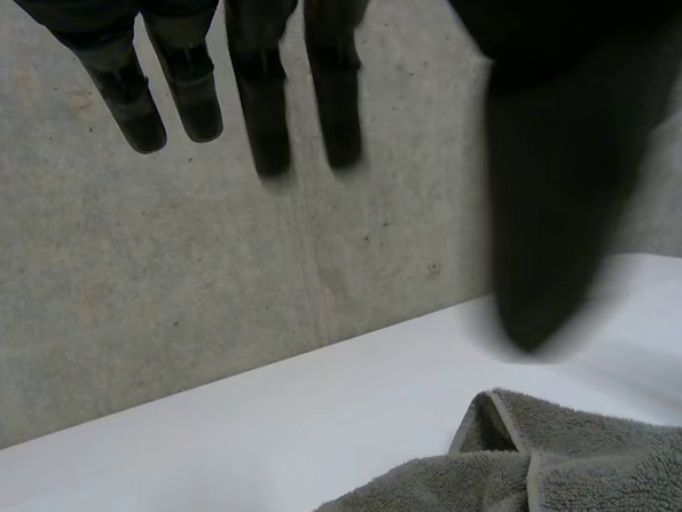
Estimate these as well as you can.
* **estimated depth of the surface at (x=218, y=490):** 433mm
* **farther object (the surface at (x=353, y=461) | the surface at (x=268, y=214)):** The surface at (x=268, y=214)
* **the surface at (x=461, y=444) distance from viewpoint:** 360mm
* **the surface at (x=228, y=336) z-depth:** 660mm
